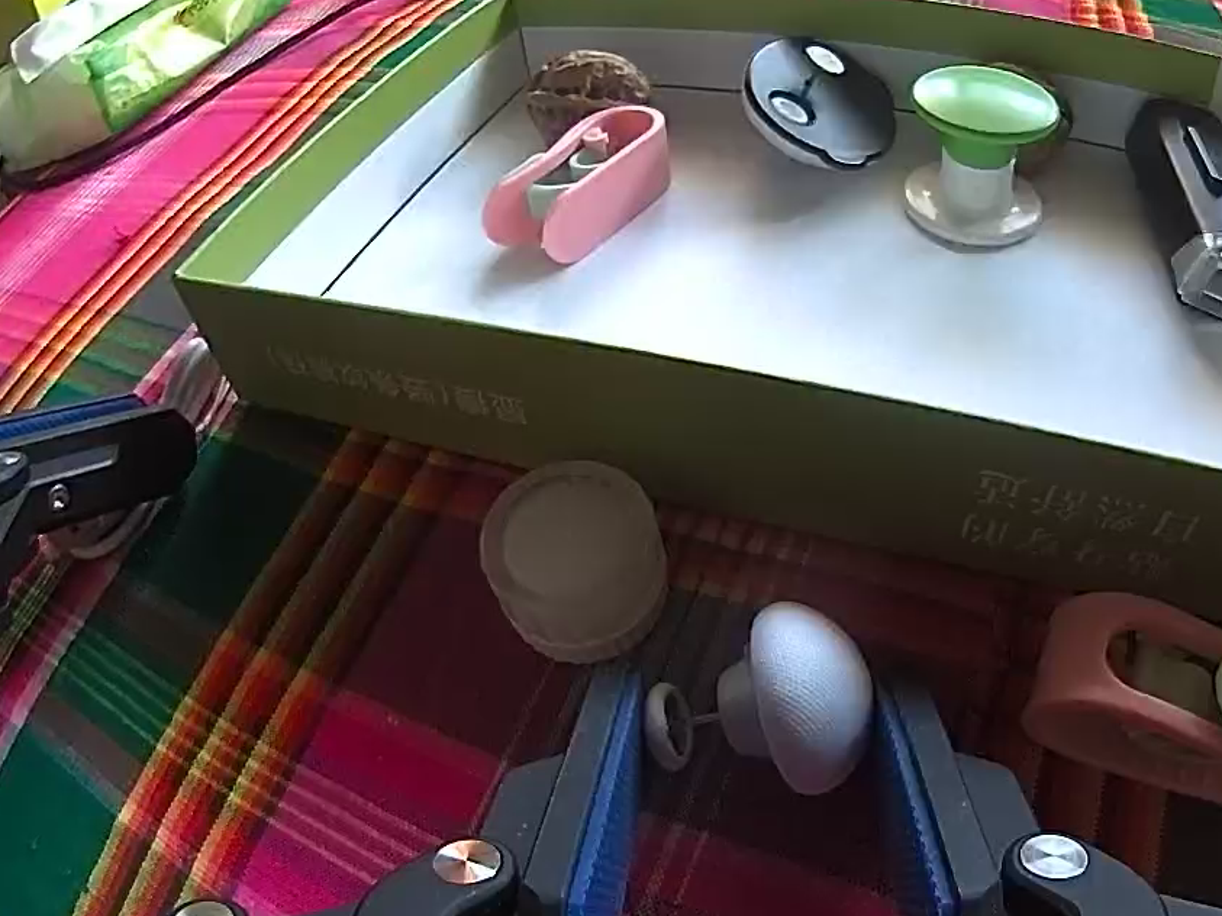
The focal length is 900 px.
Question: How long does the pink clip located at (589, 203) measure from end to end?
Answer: 4.6 cm

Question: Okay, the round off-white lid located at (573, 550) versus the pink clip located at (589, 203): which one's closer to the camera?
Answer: the round off-white lid

